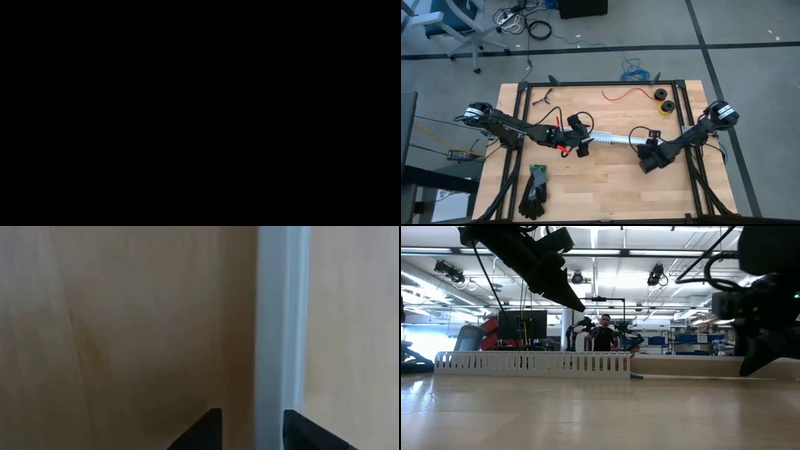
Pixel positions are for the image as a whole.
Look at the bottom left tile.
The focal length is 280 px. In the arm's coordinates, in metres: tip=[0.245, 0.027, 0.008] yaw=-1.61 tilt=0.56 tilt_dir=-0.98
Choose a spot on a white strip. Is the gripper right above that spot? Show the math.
White strip: pixel (280, 323)
Spot straight below the gripper: (233, 415)
Error right in the picture ≈ 0.023 m
Error up in the picture ≈ 0.042 m
Picture right, in the arm's axes = (cos(yaw), sin(yaw)) = (cos(-1.61), sin(-1.61)) = (-0.039, -0.999)
Picture up, in the arm's axes = (-sin(yaw), cos(yaw)) = (0.999, -0.039)
Move = error right × picture right + error up × picture up = 0.023 × (-0.039, -0.999) + 0.042 × (0.999, -0.039) = (0.041, -0.025) m
New position = tip + move = (0.245, 0.027) + (0.041, -0.025) = (0.286, 0.002) m
Distance to move = √(0.041² + (-0.025)²) = 0.048 m
Lined up (within 0.02 m)? 0.048 ≥ 0.02, so no
